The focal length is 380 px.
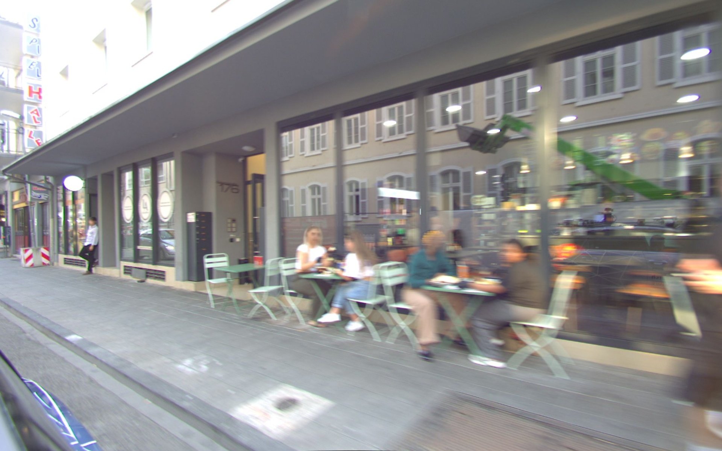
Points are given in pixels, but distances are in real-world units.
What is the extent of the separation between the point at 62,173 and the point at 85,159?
13.0ft

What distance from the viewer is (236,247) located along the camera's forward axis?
9.03 metres

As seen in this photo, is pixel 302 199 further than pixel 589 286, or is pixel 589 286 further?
pixel 302 199

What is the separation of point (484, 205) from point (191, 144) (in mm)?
6669

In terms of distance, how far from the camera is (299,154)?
683 centimetres

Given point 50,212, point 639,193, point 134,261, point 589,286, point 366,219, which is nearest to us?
point 589,286

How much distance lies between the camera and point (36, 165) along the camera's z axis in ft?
41.0

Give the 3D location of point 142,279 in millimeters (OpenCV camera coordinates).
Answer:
(-5629, 1429, 9907)

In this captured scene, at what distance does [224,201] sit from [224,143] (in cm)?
158

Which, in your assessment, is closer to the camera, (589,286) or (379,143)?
(589,286)

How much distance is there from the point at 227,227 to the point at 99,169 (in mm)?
6135

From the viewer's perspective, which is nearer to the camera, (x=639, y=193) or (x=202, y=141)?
(x=202, y=141)

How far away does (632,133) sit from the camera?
7.63 meters

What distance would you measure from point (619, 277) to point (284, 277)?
5811 mm

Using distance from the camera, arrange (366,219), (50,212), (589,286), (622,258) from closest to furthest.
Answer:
(589,286) → (622,258) → (50,212) → (366,219)

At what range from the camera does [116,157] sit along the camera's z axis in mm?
10879

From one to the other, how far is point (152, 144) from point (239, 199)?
2664 mm

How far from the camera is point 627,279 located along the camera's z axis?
6602mm

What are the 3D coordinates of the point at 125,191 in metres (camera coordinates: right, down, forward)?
(-6.80, -0.94, 11.07)

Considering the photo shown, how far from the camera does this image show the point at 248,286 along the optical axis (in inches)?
355

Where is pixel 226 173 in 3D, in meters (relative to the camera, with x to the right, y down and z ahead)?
(-3.03, -1.15, 8.83)

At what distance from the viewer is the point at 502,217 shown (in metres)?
10.7

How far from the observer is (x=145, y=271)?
9817 mm
